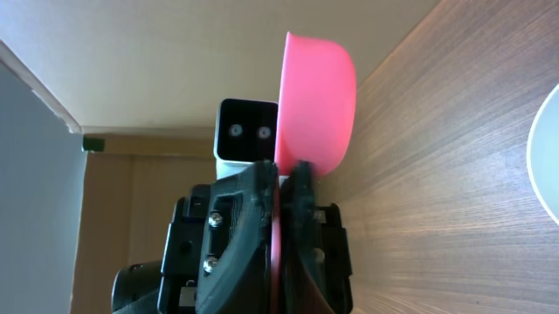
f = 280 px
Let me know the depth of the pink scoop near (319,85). 11.5 cm.
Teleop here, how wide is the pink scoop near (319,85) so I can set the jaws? About 3.1 cm across.
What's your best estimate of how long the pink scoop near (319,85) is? Roughly 5.2 cm.
